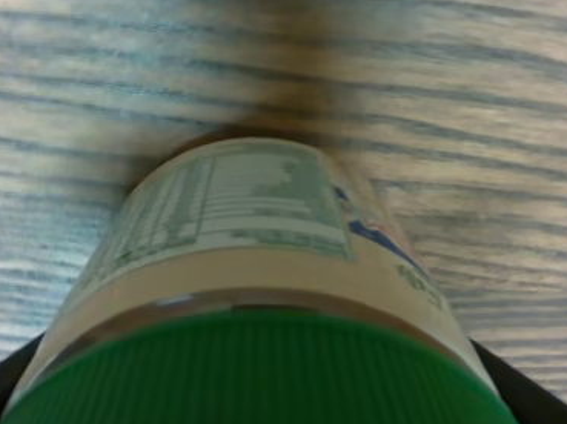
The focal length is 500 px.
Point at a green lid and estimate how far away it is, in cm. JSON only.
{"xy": [248, 380], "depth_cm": 4.8}
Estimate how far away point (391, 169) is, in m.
0.111
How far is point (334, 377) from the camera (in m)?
0.050
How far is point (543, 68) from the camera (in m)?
0.104
